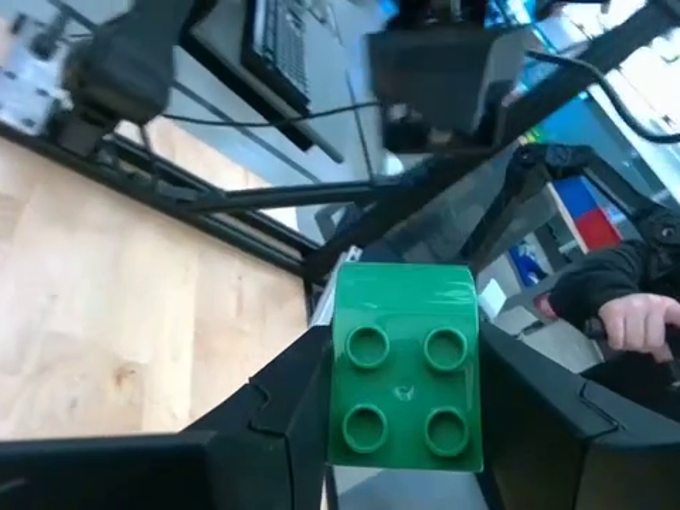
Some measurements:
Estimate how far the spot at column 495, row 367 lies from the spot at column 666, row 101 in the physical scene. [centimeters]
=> about 470.1 cm
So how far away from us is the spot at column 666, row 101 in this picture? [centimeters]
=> about 370.3 cm
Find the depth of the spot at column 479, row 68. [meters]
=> about 0.163 m
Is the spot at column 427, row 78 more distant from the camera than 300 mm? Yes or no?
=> no
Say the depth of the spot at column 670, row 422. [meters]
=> about 0.059 m
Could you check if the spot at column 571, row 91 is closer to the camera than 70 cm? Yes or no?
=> yes
